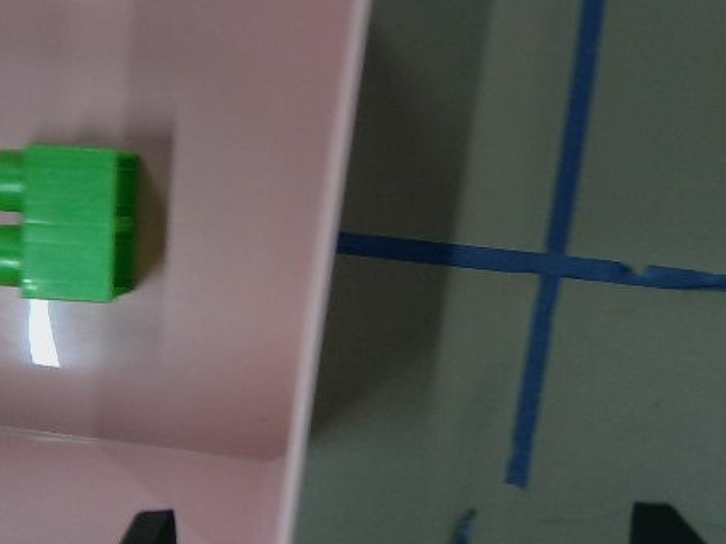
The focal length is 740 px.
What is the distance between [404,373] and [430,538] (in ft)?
0.26

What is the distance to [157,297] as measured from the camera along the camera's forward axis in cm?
33.4

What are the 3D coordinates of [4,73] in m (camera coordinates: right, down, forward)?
(-0.158, -0.088, 0.322)

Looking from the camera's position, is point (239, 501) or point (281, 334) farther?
point (281, 334)

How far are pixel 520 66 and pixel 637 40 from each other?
52mm

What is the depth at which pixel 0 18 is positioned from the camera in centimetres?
31.8

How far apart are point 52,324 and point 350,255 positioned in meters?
0.14

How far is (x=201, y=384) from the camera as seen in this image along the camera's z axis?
339 mm

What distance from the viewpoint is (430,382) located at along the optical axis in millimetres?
341

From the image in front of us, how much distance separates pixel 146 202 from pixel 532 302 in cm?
17.9

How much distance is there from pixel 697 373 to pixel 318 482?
0.18 m

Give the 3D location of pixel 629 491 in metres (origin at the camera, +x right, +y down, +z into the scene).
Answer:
(0.123, 0.101, 0.347)

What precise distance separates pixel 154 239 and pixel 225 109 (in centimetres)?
6.6

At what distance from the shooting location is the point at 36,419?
343 mm

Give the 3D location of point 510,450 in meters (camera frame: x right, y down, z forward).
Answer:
(0.068, 0.082, 0.345)

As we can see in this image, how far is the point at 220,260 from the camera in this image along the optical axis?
1.087 feet

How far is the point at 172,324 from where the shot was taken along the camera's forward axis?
1.101 ft

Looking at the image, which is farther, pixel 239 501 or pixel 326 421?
pixel 326 421

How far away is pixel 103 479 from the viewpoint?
12.29 inches

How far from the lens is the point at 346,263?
334 mm
